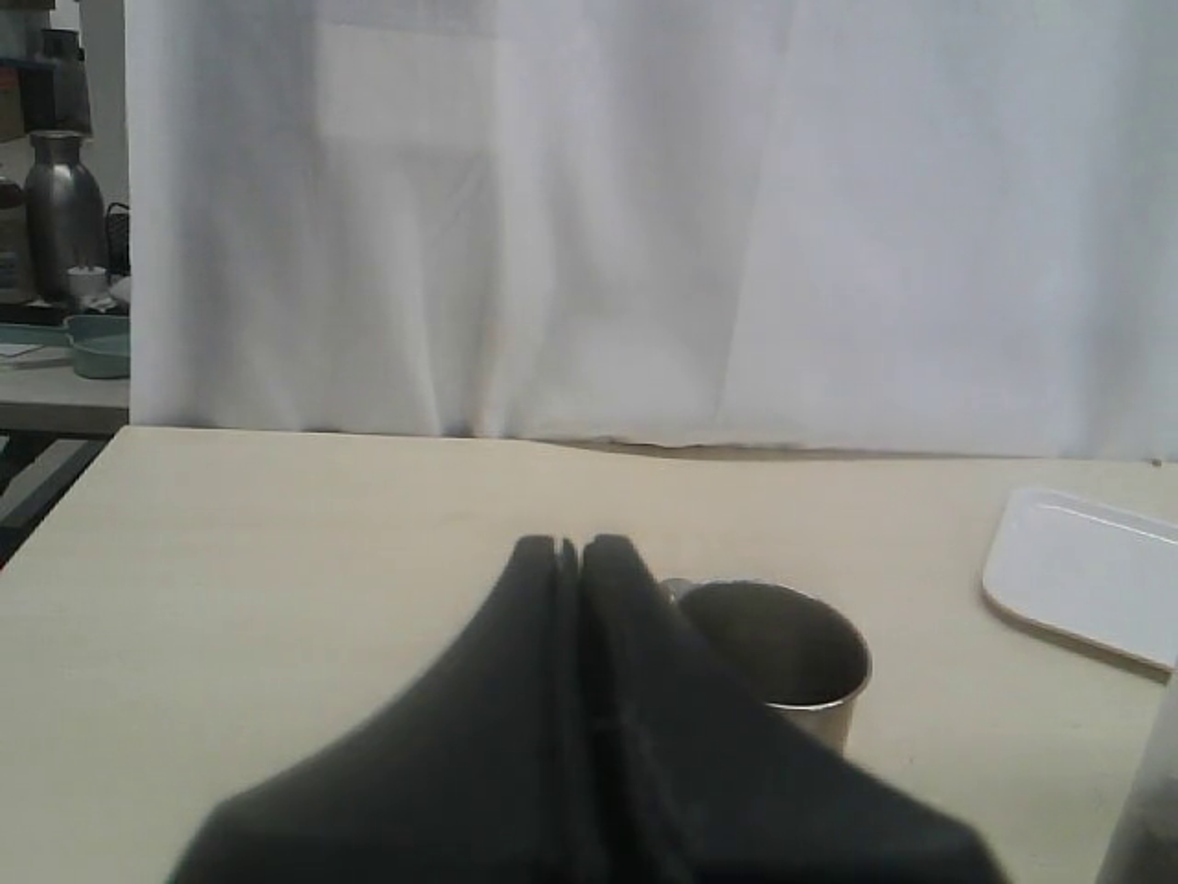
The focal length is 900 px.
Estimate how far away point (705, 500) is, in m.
0.656
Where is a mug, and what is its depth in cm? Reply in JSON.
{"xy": [792, 645], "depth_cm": 40.8}
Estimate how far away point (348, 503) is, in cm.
61.2
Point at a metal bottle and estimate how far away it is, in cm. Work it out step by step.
Position in the image: (67, 231)
Opposite edges: (61, 132), (69, 270)
Size in the image = sqrt((69 - 61)^2 + (270 - 132)^2) = 138 px
Actual size ≈ 15.7 cm
Depth = focal length * actual size / size in the image = 900 * 15.7 / 138 = 102.4 cm
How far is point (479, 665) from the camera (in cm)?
8.1
